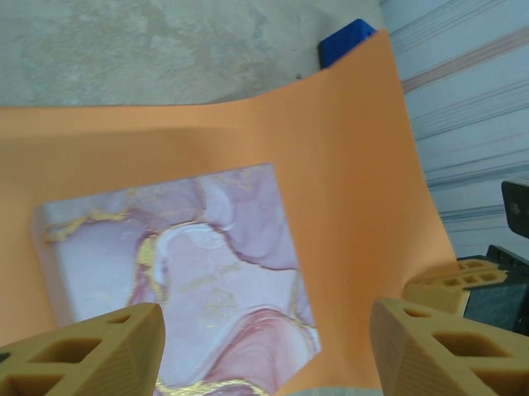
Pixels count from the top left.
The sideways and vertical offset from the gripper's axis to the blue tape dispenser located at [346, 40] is 10.7 cm to the right and 7.2 cm up.
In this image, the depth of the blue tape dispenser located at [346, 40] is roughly 41.4 cm.
